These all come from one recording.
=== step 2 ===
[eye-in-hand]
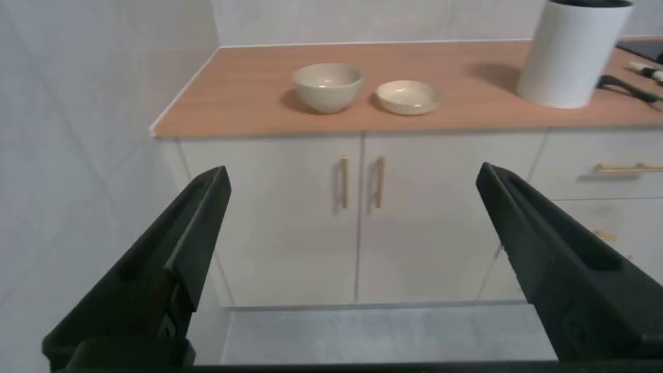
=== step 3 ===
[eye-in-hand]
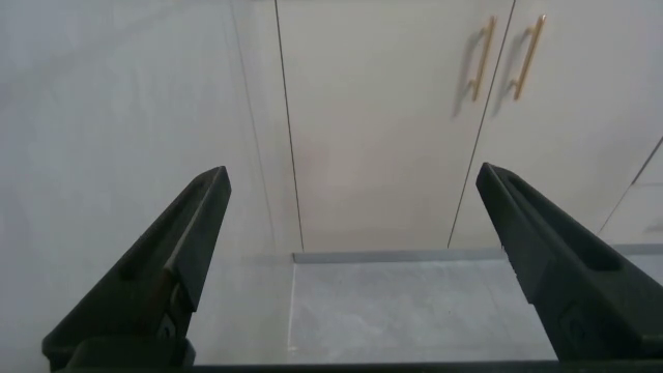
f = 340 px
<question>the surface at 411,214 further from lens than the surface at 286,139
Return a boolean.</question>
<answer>True</answer>
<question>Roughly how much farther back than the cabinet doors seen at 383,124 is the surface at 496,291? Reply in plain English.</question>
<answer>My estimate is 0.24 meters.</answer>
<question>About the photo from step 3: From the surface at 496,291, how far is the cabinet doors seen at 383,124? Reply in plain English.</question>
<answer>Looks like 0.58 meters.</answer>
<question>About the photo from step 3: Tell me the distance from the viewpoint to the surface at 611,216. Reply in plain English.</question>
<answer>Close to 0.86 meters.</answer>
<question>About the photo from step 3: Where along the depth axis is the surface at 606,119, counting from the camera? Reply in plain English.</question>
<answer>The surface at 606,119 sits about 0.69 meters away.</answer>
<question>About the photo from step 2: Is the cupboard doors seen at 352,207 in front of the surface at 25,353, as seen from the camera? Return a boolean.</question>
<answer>False</answer>
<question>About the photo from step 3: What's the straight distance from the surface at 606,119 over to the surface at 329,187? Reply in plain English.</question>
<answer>I get 0.59 meters.</answer>
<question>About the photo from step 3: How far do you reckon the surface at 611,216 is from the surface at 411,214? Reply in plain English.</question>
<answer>About 0.52 meters.</answer>
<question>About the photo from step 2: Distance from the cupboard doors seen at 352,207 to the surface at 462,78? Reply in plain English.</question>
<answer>It comes to 0.42 meters.</answer>
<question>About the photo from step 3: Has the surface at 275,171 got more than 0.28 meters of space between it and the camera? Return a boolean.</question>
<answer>True</answer>
